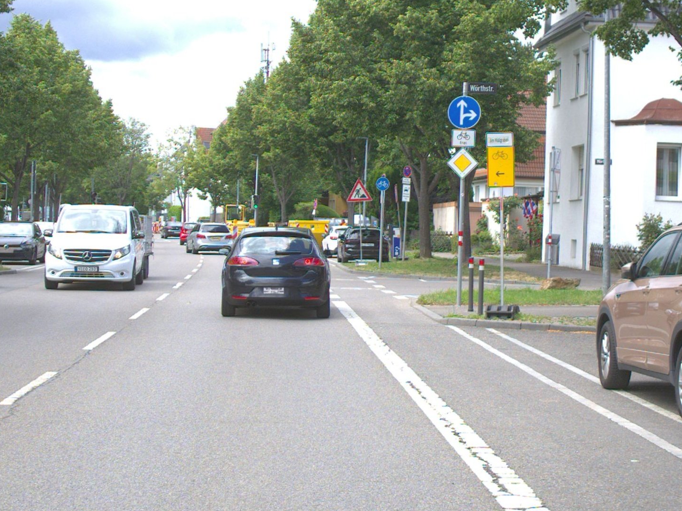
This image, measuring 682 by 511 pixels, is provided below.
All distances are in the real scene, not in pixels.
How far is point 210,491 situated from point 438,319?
673 inches

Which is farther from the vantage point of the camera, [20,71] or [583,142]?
[583,142]

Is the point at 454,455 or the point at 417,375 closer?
the point at 454,455

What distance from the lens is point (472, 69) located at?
4646 cm

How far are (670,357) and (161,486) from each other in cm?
558

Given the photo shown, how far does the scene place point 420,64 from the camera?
46.5 meters

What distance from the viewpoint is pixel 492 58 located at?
47.0m

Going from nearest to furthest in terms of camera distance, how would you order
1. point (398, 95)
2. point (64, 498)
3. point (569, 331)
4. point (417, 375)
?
point (64, 498)
point (417, 375)
point (569, 331)
point (398, 95)

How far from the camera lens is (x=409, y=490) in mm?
9294

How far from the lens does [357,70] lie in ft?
159

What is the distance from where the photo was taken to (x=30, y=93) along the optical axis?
42.8m

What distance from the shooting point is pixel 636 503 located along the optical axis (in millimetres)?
9075

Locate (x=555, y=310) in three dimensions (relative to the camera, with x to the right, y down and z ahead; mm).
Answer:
(3679, 935, 27959)

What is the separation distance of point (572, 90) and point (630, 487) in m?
46.2

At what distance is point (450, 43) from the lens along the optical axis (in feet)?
161

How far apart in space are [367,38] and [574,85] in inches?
328

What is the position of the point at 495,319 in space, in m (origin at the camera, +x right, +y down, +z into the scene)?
(2.33, 0.96, 24.47)

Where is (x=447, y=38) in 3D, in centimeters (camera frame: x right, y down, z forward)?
(319, -645, 4845)

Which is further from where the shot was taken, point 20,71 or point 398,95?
point 398,95

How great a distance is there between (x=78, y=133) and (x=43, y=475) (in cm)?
6362

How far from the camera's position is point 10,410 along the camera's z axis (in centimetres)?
1265

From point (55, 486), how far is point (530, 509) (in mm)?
2653

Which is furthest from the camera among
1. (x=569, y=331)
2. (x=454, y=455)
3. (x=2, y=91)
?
(x=2, y=91)
